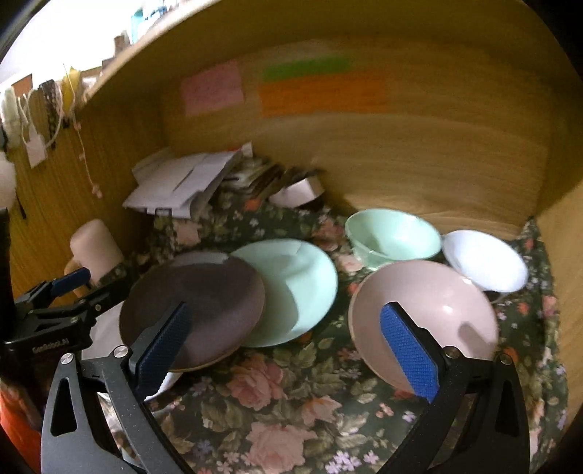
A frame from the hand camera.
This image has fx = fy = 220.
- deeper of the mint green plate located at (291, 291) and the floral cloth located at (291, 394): The mint green plate.
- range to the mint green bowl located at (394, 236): 0.338 m.
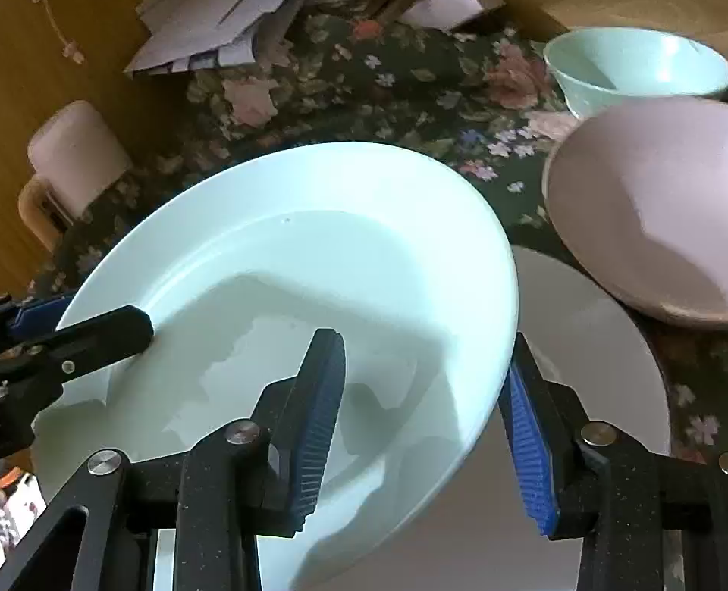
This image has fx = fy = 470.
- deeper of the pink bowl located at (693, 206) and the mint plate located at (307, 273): The pink bowl.
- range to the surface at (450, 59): 0.322 m.
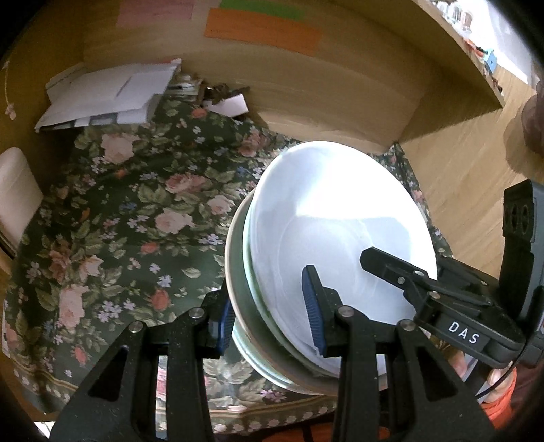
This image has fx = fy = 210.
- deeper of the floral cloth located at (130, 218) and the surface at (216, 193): The surface at (216, 193).
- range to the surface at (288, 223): 0.143 m.
